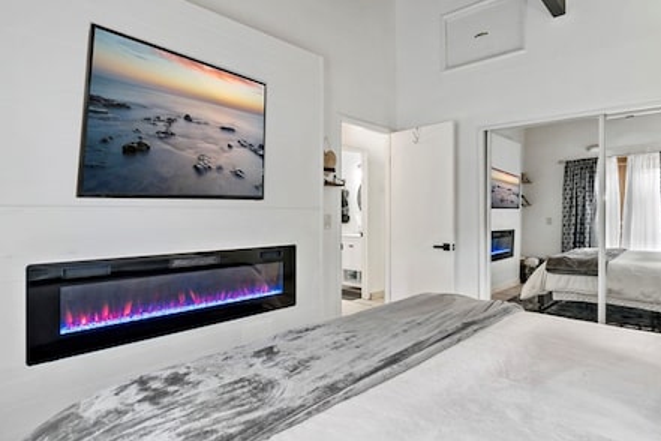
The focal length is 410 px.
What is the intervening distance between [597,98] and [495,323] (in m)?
2.25

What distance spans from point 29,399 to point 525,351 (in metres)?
2.22

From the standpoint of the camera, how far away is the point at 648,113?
2855 mm

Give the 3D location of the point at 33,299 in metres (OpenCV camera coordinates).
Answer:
(-1.38, 0.37, 2.05)

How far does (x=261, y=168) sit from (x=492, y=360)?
210cm

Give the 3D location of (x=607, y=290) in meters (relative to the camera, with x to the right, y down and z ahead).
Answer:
(2.15, 0.54, 3.06)

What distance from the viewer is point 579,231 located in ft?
10.6

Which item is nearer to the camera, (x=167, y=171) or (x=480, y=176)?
(x=167, y=171)

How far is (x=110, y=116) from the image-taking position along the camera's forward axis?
89.1 inches

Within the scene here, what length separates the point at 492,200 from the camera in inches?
149

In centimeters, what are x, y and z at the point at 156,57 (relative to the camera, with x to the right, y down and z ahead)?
(-99, -94, 243)

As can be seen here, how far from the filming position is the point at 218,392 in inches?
48.5

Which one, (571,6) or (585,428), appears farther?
(571,6)

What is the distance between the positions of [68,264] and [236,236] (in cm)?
98

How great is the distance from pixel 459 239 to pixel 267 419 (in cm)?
321

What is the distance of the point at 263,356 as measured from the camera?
1526 mm

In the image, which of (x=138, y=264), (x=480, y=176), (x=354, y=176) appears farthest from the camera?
(x=354, y=176)

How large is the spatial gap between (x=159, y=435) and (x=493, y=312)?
1.59m

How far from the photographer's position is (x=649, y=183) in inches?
113

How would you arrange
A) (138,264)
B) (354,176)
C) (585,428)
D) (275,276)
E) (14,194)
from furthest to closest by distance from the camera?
(354,176) > (275,276) > (138,264) > (14,194) > (585,428)

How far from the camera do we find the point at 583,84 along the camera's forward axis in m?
3.11

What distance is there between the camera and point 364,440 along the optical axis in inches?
37.3

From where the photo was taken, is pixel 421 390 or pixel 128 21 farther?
pixel 128 21
